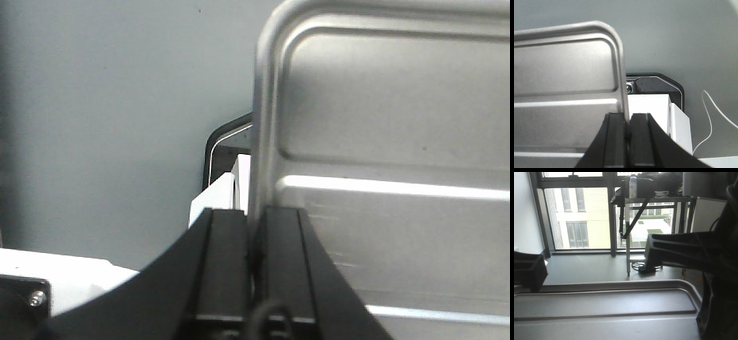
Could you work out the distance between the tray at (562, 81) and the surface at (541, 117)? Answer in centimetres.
3.5 cm

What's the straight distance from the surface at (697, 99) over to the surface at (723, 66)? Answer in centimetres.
22.0 cm

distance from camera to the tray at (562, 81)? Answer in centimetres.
12.8 cm

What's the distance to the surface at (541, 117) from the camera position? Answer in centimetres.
13.6 cm

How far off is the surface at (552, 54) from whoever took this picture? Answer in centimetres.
13.0 cm

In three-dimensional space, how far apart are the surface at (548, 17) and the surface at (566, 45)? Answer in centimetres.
151.6 cm

